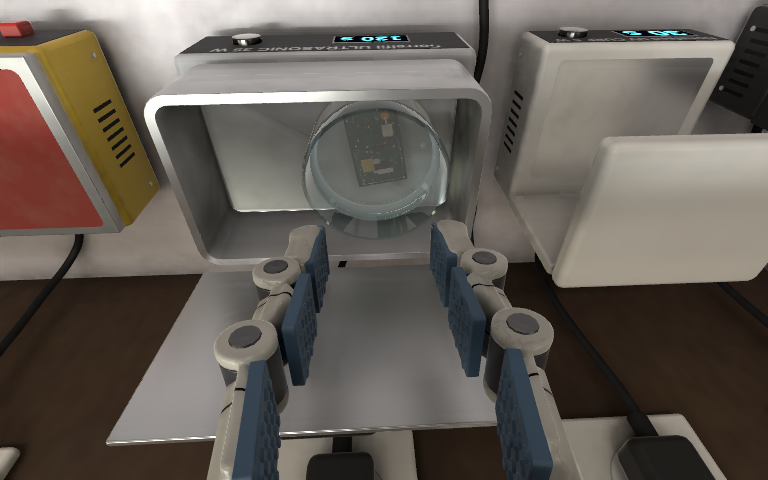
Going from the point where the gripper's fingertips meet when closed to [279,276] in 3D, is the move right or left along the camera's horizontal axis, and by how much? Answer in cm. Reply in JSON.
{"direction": "left", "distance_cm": 3.1}

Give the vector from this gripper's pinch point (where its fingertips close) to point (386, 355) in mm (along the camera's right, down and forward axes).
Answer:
(2, 38, 23)

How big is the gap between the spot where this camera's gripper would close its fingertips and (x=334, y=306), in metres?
0.059

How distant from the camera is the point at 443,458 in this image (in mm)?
230

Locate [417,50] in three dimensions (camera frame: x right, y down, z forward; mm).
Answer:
(18, -100, 199)

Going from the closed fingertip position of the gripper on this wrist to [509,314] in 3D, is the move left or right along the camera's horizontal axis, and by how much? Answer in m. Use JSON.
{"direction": "right", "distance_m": 0.034}

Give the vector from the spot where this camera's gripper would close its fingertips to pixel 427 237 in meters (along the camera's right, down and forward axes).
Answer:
(0.027, -0.013, 0.088)

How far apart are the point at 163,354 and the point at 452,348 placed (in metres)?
0.126

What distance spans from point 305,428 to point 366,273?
9.2 cm

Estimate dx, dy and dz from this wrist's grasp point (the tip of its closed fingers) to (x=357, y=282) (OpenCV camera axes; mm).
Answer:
(-13, 12, 65)

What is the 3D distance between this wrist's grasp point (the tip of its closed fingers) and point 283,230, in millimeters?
114

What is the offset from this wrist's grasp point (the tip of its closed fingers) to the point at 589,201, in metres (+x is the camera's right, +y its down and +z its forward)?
(0.095, -0.029, 0.032)

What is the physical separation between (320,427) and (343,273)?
0.296ft

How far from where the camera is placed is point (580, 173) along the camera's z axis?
259mm

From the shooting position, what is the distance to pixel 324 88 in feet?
0.527

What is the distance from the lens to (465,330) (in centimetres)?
10.4

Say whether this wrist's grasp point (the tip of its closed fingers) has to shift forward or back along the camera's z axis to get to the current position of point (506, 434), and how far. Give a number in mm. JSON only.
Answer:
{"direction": "back", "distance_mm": 56}

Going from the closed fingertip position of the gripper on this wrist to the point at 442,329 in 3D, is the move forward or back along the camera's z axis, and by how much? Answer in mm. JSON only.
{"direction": "forward", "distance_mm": 35}

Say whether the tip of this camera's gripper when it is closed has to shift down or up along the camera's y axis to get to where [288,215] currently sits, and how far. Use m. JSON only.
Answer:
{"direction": "up", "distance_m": 0.027}

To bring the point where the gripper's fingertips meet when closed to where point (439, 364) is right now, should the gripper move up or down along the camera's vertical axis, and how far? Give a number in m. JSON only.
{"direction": "down", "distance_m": 0.041}
